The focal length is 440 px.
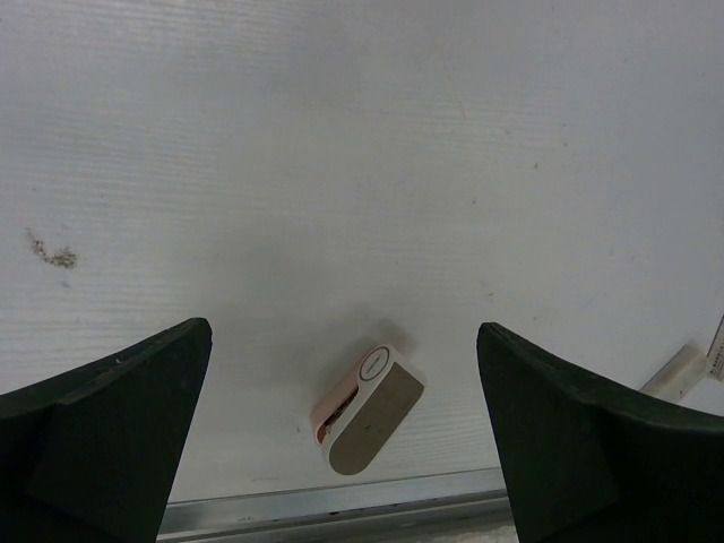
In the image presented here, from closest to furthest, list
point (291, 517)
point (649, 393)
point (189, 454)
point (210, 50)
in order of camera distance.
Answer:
point (210, 50), point (189, 454), point (291, 517), point (649, 393)

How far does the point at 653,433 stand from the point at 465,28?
19.9 cm

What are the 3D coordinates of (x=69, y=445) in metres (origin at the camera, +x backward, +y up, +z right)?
(-0.078, -0.030, -0.052)

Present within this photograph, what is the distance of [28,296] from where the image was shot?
0.635ft

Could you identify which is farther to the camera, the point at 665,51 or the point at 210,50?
the point at 665,51

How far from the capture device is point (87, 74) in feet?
0.573

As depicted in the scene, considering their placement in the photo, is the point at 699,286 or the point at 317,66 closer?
the point at 317,66

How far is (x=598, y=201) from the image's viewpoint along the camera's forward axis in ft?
0.815

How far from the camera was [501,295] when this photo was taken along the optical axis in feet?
0.824

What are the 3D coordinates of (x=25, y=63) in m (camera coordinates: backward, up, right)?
(-0.169, 0.083, -0.128)

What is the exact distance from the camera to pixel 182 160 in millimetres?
192

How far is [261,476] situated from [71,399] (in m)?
0.192

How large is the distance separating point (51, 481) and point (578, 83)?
0.856 feet

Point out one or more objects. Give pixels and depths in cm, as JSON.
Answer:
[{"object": "pale eraser", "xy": [679, 367], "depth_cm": 29.4}, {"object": "metal rail", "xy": [341, 502], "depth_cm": 27.1}]

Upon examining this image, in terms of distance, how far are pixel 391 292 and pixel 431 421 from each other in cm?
8.9

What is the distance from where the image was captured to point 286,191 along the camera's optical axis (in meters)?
0.206

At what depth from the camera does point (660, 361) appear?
29.7 cm

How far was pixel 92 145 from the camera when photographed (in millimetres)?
182
